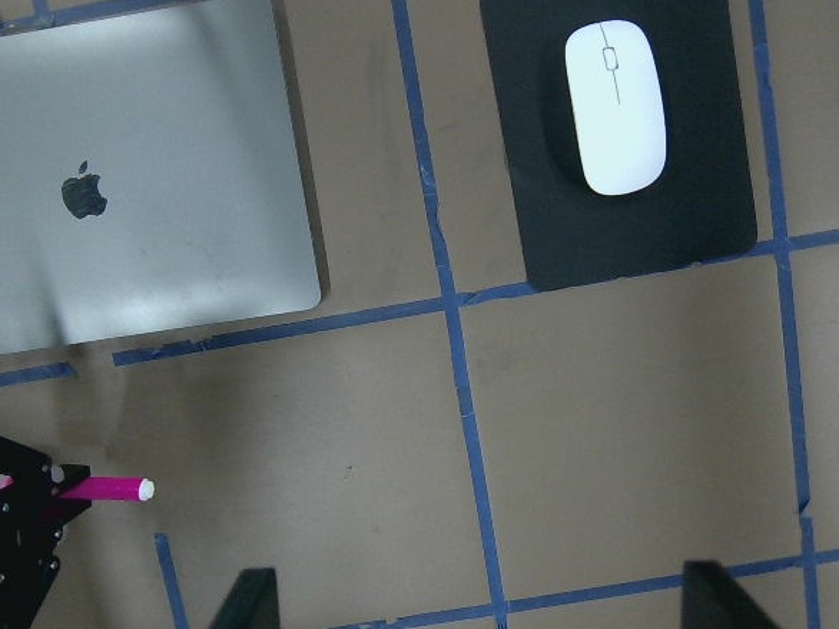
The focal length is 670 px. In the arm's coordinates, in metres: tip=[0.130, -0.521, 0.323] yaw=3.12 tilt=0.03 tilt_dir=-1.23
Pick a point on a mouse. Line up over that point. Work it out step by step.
Mouse: at (613, 78)
Spot straight below the gripper: (451, 386)
Offset right in the picture ~ 0.108 m
Offset up in the picture ~ 0.204 m
Picture right, in the arm's axes = (cos(yaw), sin(yaw)) = (cos(3.12), sin(3.12)) = (-1.000, 0.022)
Picture up, in the arm's axes = (-sin(yaw), cos(yaw)) = (-0.022, -1.000)
Move = offset right * picture right + offset up * picture up = 0.108 * (-1.000, 0.022) + 0.204 * (-0.022, -1.000) = (-0.112, -0.202) m
Target = tip + move = (0.130, -0.521) + (-0.112, -0.202) = (0.018, -0.723) m
Distance to move = sqrt((-0.112)**2 + (-0.202)**2) = 0.231 m
Lined up before the move (within 0.02 m)? 0.231 >= 0.02, so no
